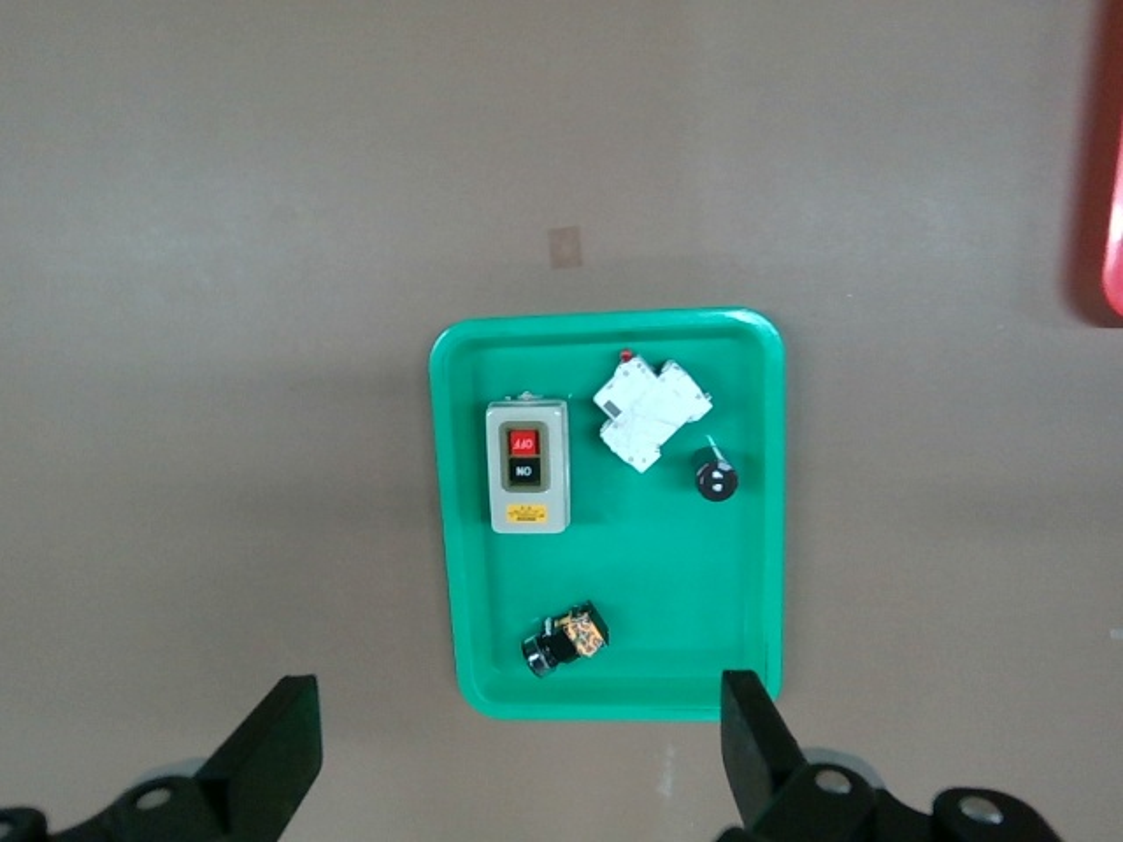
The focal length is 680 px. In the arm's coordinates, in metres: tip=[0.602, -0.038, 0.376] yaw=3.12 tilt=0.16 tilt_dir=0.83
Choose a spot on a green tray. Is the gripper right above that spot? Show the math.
Green tray: at (679, 569)
Going straight down, the gripper lands at: (604, 411)
Gap right in the picture ≈ 0.060 m
Gap up in the picture ≈ -0.137 m
Picture right, in the arm's axes = (cos(yaw), sin(yaw)) = (cos(3.12), sin(3.12)) = (-1.000, 0.022)
Picture up, in the arm's axes = (-sin(yaw), cos(yaw)) = (-0.022, -1.000)
Move = gap right × picture right + gap up × picture up = 0.060 × (-1.000, 0.022) + (-0.137) × (-0.022, -1.000) = (-0.057, 0.138) m
New position = tip + move = (0.602, -0.038) + (-0.057, 0.138) = (0.545, 0.100) m
Length of the move = √((-0.057)² + 0.138²) = 0.149 m
Lined up (within 0.02 m)? 0.149 ≥ 0.02, so no
